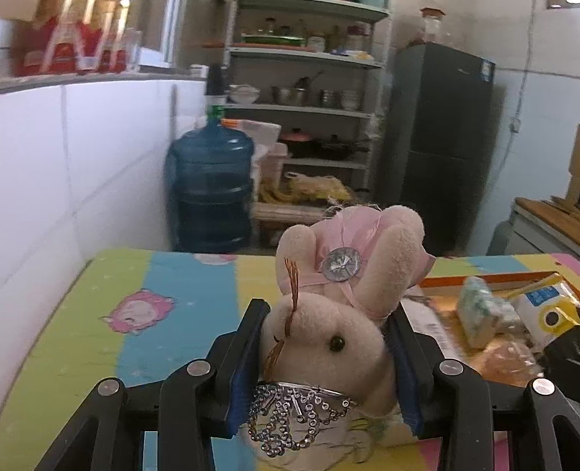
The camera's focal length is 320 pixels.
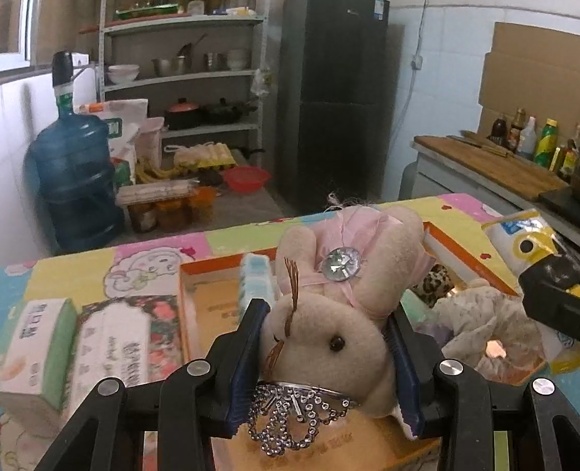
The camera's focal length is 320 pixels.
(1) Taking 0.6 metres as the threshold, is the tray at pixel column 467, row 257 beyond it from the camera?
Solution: no
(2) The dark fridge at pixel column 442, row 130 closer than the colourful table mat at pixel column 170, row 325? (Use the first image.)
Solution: no
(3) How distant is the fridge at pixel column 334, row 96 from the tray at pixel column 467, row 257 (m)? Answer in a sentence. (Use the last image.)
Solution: The distance is about 1.74 metres.
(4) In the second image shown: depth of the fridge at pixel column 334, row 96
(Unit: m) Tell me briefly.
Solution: Looks like 1.81 metres.
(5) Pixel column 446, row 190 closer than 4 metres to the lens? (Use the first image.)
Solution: yes
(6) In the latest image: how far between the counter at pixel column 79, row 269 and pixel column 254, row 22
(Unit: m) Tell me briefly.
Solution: roughly 1.98 metres
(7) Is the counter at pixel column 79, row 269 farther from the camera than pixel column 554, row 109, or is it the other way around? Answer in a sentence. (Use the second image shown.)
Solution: Pixel column 554, row 109 is further.
